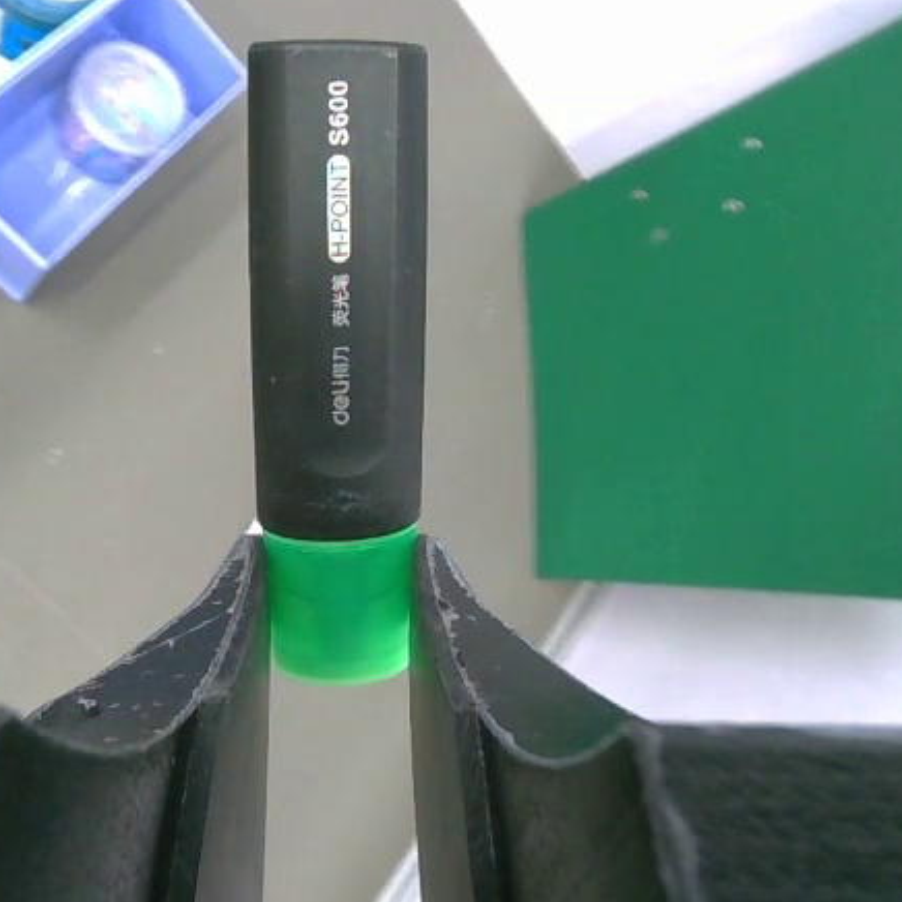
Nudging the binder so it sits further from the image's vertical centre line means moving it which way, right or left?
right
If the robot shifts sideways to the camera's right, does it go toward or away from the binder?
toward
